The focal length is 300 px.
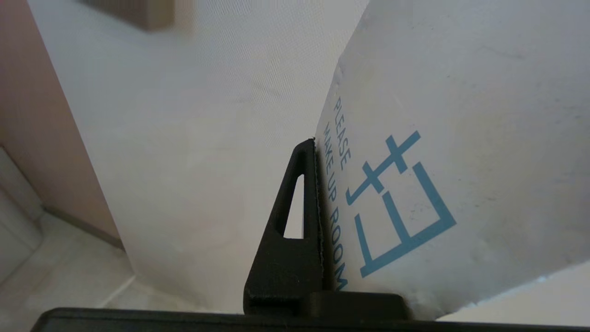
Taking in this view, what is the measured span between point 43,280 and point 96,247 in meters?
0.137

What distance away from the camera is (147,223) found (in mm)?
492

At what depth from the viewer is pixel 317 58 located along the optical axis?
0.176 meters

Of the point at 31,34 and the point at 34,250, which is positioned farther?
the point at 34,250

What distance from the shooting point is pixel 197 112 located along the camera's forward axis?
0.250 m

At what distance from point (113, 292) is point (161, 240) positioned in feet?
1.533

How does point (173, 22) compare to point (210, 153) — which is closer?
point (173, 22)

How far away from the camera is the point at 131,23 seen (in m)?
0.202

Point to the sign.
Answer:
[460,115]

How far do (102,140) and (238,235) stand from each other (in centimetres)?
20.3

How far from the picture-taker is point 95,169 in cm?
39.8

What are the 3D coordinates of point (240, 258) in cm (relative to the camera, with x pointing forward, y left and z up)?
(48.4, 8.9, -15.0)

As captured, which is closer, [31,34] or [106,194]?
[31,34]

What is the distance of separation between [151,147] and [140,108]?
0.183ft

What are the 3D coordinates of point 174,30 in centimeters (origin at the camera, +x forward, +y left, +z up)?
(19.6, 8.0, 8.9)

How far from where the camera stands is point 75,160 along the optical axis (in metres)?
0.571

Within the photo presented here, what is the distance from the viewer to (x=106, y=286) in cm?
83.8

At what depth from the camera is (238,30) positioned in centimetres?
18.0
